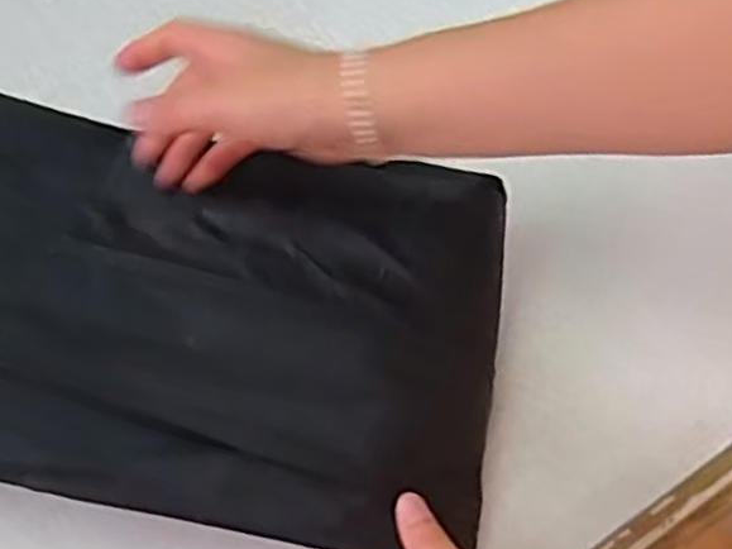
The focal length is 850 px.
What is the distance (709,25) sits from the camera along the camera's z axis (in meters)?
0.31

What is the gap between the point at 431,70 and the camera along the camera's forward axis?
339 mm

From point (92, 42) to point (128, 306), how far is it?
20.6 cm

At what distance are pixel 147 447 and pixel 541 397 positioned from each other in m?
0.22

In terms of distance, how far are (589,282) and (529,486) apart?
12.1cm

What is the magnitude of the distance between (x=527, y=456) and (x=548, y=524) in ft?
0.12

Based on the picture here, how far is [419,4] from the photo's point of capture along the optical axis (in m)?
0.55

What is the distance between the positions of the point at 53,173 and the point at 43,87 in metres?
0.11

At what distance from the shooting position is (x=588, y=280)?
49.6 centimetres

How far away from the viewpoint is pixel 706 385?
19.26 inches

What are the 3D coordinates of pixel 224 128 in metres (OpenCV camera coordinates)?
(-0.062, -0.064, 0.367)

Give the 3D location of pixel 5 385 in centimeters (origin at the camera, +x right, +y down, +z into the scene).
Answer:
(-15.8, 4.9, 35.9)

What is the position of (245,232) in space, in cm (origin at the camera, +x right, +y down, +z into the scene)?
(-6.1, -2.1, 42.3)

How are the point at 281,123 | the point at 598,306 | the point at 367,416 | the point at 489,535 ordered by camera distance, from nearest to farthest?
the point at 281,123 → the point at 367,416 → the point at 489,535 → the point at 598,306

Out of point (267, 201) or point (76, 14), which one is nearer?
point (267, 201)

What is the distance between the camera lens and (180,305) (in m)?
0.40

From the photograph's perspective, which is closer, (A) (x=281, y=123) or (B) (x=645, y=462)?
(A) (x=281, y=123)

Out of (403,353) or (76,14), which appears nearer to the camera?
(403,353)

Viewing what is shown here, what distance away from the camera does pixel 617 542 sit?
45.2cm

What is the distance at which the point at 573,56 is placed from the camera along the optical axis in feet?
1.06

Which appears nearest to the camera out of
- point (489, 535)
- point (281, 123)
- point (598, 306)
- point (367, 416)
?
point (281, 123)

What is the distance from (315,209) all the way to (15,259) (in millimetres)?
148

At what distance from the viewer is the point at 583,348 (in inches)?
19.07
